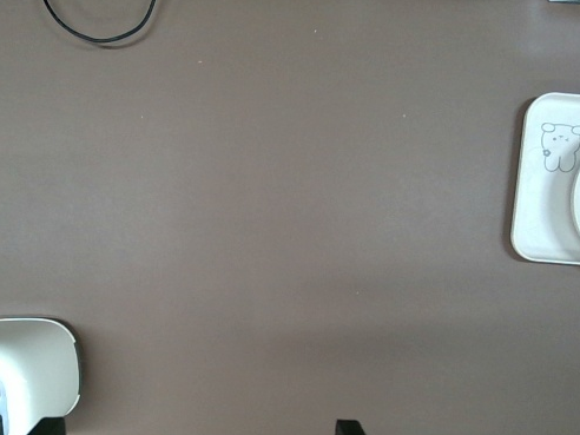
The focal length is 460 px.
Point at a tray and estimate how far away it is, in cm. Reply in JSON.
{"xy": [561, 122], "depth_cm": 59.7}
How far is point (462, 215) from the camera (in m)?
0.609
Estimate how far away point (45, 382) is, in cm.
49.0
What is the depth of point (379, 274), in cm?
61.2
